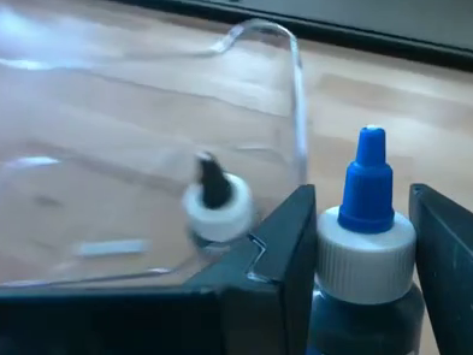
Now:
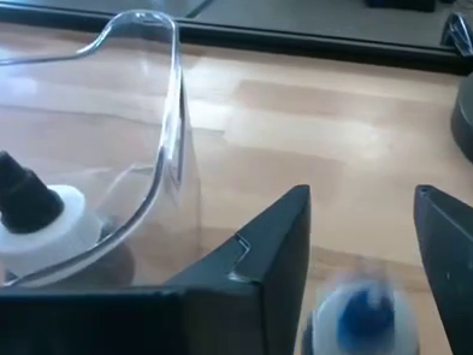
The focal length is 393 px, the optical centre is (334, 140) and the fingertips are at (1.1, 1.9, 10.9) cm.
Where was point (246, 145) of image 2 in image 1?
[329, 135]
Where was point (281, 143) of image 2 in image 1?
[357, 136]
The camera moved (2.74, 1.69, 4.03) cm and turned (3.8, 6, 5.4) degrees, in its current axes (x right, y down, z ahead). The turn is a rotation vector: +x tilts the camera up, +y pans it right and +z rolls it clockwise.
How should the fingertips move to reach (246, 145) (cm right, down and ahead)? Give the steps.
Same point in image 1: (329, 135)
Lens distortion: small
Corrected for the turn = (329, 135) rotated by (-3.8, -6, -5.4) degrees = (288, 164)
Disparity in x = 288 - 246 = 42 px
Pixels from centre = 288 - 334 = -46 px
Depth = (focal length * move right - pixels from centre * move ahead) / disparity = (393 * 2.74 - (-46) * 4.03) / 42 = (1076.82 - (-185.38)) / 42 = 1262.2 / 42 = 30.1 cm
Right of the camera = (x - centre x) * depth / focal length = (246 - 334) * 30.1 / 393 = -6.7 cm
Down from the camera = (y - centre y) * depth / focal length = (145 - 140) * 30.1 / 393 = 0.4 cm
From the fingertips = (right, down, depth) - fingertips = (-6.7, 0.4, 30.1) - (1.1, 1.9, 10.9) = (-7.8, -1.5, 19.2) cm
Between the fingers? no
